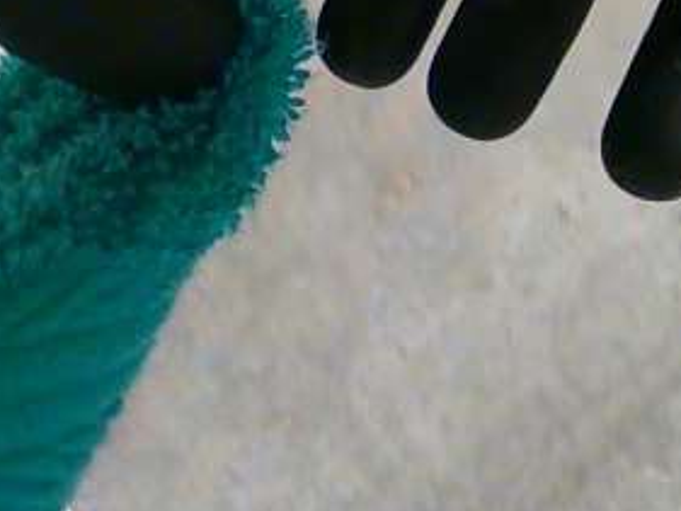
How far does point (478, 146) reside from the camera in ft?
2.645

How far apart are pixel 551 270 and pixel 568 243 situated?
0.025m

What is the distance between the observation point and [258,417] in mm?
818

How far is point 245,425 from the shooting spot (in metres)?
0.821

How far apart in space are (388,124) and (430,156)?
0.173 feet

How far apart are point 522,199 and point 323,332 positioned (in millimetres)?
200

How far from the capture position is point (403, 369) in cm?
77.7

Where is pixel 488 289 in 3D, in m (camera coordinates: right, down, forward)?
(0.118, 0.026, 0.766)

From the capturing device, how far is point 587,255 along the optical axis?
2.429 ft

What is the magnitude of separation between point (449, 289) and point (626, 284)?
140 mm

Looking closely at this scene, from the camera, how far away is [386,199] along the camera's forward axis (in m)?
0.827

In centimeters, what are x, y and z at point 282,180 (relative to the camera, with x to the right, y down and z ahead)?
(-5.3, -7.0, 87.8)

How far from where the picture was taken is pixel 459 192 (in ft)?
2.625

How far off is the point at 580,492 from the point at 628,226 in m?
0.201

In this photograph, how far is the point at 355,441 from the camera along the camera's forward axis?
30.58 inches

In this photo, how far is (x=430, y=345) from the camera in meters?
0.774

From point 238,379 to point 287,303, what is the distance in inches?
2.99

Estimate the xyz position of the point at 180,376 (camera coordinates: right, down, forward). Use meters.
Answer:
(-0.141, 0.106, 0.862)
